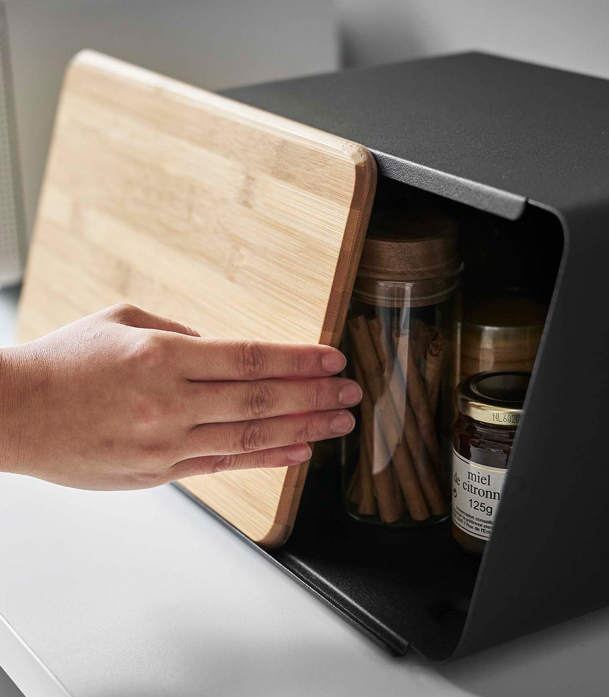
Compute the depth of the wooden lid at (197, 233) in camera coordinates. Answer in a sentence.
The range from the camera to the wooden lid at (197, 233) is 711 mm.
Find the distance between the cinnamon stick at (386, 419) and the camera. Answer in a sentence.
The camera is separated from the cinnamon stick at (386, 419) by 663 mm.
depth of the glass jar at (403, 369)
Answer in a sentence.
From where the picture was taken, the glass jar at (403, 369) is about 657 mm away.
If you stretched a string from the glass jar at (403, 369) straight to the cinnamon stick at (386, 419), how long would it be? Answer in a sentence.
Between the glass jar at (403, 369) and the cinnamon stick at (386, 419), the distance is 25 mm.
